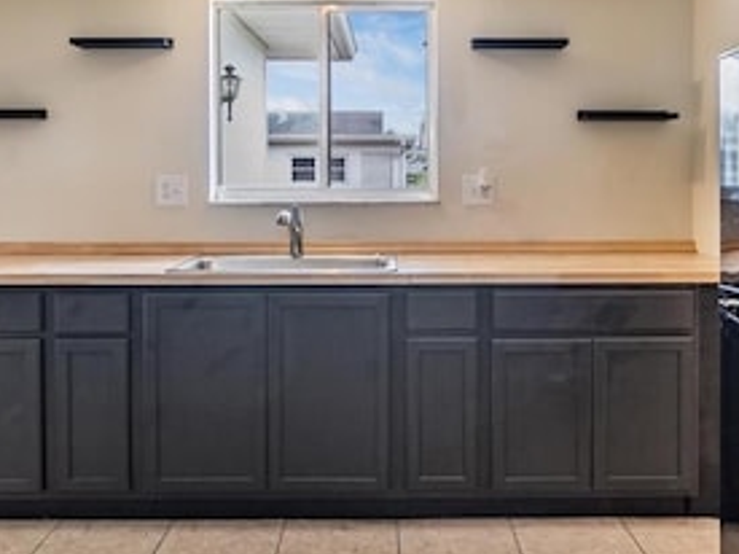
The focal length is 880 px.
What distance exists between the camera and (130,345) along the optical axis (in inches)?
121

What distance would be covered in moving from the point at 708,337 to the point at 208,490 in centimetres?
179

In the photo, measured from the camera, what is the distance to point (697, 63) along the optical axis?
11.5ft

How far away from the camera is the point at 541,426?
3073mm

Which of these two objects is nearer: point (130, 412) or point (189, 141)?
point (130, 412)

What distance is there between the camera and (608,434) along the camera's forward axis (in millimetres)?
3067

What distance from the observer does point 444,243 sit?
3686mm

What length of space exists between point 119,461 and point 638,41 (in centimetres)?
258

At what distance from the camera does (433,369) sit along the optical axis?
306cm

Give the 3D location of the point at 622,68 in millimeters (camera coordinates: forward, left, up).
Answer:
(3581, -1054, 869)

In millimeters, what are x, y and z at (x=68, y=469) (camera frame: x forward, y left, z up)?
(3131, 1026, -649)

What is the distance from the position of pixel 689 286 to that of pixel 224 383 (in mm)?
1628

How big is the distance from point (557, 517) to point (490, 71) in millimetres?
1761

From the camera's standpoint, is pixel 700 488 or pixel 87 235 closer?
pixel 700 488

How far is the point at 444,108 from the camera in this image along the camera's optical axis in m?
3.64

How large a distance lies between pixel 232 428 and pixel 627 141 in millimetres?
1950

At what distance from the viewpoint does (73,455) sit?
3126 millimetres

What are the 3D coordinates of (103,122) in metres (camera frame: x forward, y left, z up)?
(3.67, 1.10, 0.65)

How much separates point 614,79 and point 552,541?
6.04 ft

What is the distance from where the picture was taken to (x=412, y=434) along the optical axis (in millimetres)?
3088

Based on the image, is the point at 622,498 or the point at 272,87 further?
the point at 272,87
